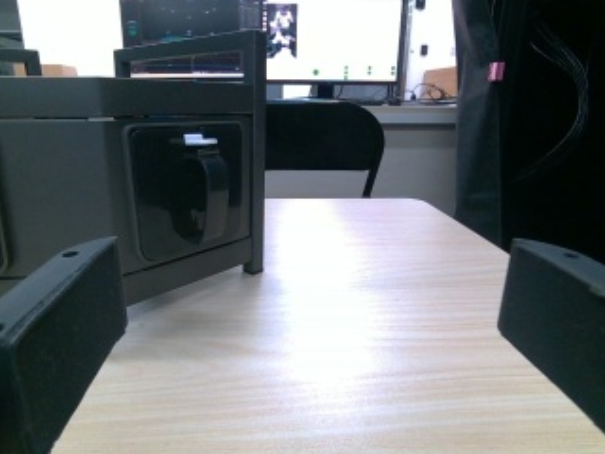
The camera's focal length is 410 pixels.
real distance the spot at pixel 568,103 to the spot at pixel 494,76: 0.2 metres
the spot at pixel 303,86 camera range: 1.9 metres
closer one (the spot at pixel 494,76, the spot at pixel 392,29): The spot at pixel 494,76
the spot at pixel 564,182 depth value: 1.3 metres
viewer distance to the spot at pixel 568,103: 1.3 metres
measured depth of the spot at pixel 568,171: 1.3 metres
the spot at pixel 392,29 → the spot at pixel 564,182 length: 1.0 metres
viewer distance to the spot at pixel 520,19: 1.2 metres
